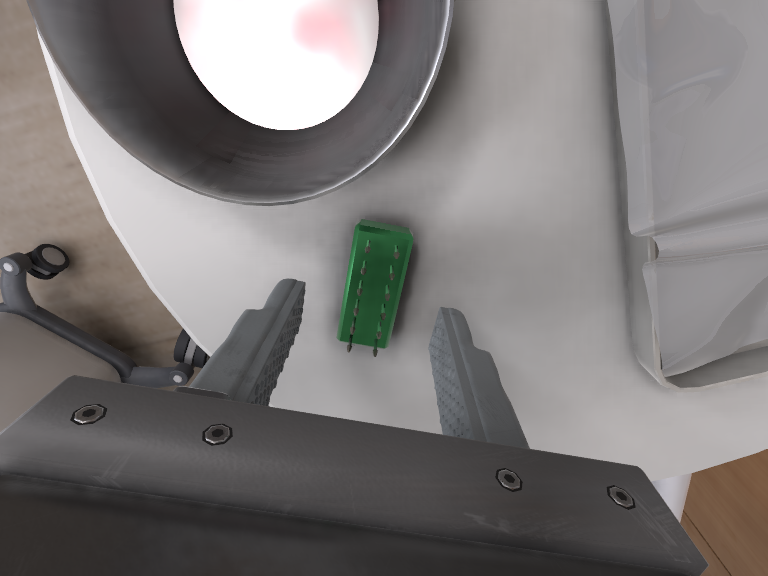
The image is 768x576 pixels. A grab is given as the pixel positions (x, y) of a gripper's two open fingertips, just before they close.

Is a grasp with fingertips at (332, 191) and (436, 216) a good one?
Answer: No

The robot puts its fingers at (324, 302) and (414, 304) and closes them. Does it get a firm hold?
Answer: Yes

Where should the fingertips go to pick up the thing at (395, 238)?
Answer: [[322, 275], [423, 294]]

